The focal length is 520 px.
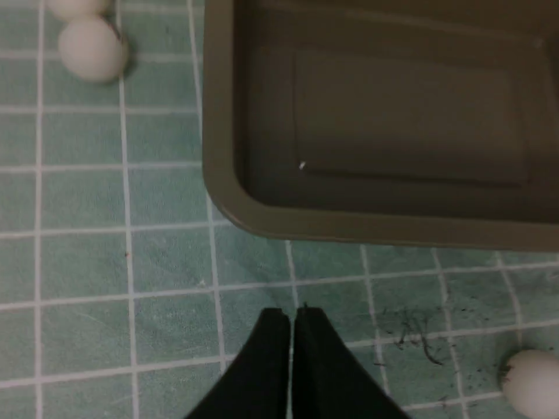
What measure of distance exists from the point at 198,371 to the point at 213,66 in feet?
0.531

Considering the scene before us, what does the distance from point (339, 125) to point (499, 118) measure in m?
0.127

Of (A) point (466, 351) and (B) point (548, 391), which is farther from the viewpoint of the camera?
(A) point (466, 351)

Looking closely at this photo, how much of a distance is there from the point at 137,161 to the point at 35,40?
4.02 inches

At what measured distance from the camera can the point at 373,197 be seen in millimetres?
345

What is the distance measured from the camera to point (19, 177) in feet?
0.985

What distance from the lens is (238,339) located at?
298 millimetres

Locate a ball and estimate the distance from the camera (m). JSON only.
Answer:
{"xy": [538, 384], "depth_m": 0.296}

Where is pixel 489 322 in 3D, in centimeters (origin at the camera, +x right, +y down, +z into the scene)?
(13.4, 7.2, 33.5)

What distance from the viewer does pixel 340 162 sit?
347mm

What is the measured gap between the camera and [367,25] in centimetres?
39.0

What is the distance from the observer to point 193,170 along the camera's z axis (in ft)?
1.061

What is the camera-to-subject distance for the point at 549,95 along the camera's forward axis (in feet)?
1.336

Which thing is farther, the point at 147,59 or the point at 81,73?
the point at 147,59

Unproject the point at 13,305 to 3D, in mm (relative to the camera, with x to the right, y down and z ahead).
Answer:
(-140, 51, 278)

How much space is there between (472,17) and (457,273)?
200 millimetres

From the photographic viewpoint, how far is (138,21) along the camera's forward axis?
0.351 metres

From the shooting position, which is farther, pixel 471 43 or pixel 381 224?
pixel 471 43
